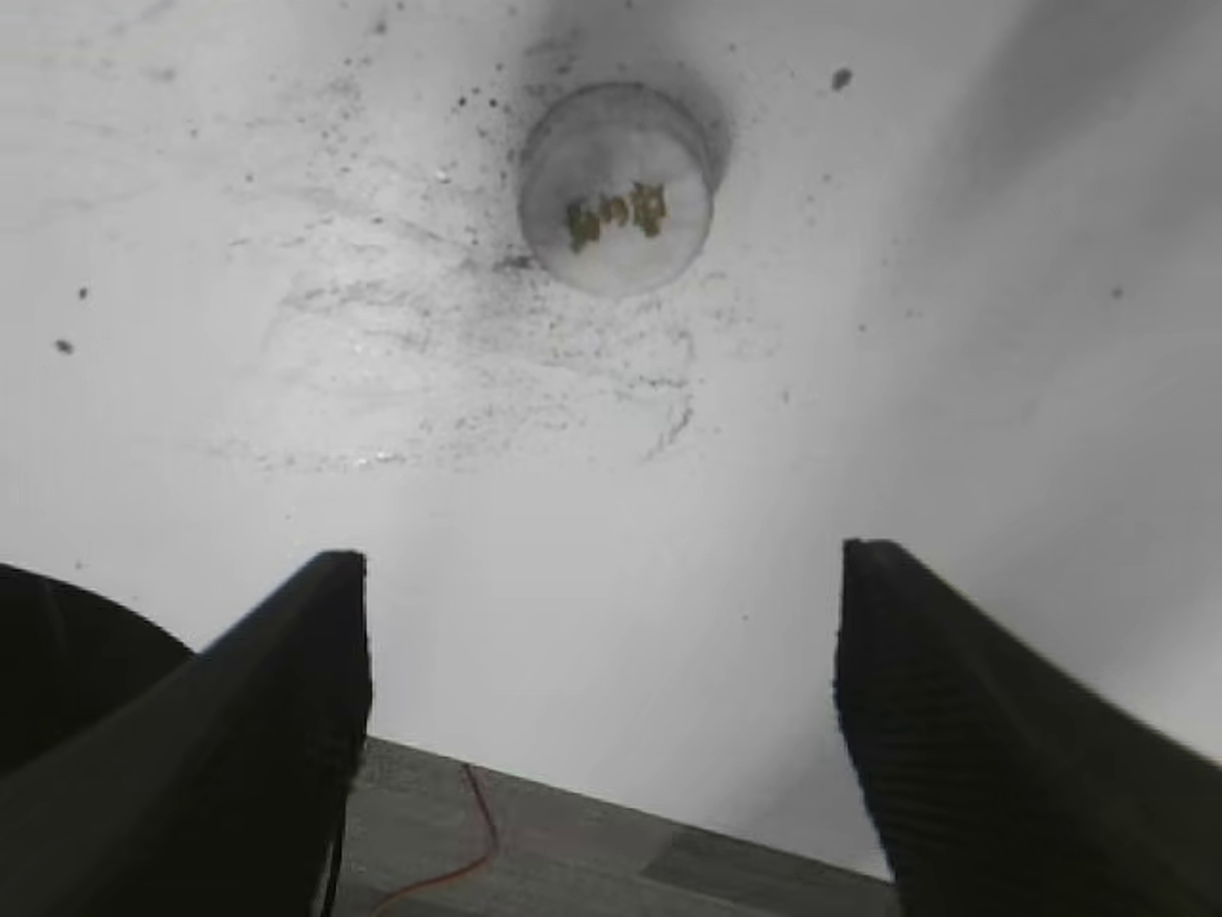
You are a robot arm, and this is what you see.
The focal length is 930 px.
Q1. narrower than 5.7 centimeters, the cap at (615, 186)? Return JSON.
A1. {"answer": true}

